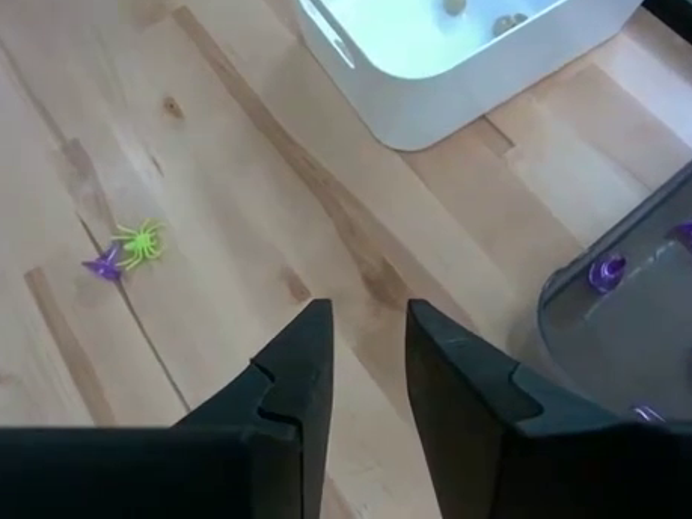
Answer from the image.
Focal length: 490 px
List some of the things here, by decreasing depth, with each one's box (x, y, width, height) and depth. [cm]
- green spider toy: [113, 219, 50, 51]; 28.1 cm
- purple plastic spike: [81, 241, 41, 41]; 27.9 cm
- purple plastic spike: [588, 253, 39, 41]; 24.9 cm

